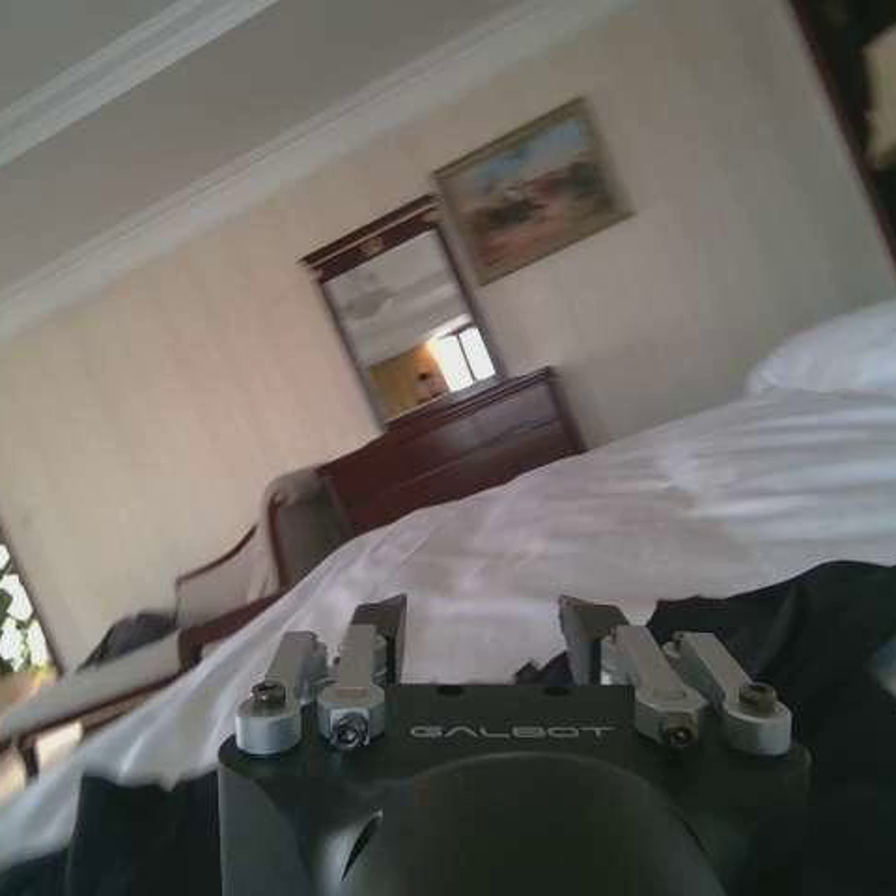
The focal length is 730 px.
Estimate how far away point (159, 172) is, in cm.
341.3
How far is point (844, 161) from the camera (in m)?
3.18
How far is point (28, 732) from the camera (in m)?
3.36
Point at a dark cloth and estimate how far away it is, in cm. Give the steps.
Position in the image: (137, 630)
Edges: (93, 648), (171, 617)
Span in the image = sqrt((171 - 93)^2 + (648 - 617)^2) = 84 px
Actual span: about 41.0 cm
Distance = focal length * actual span / span in the image = 730 * 41.0 / 84 = 356.3 cm
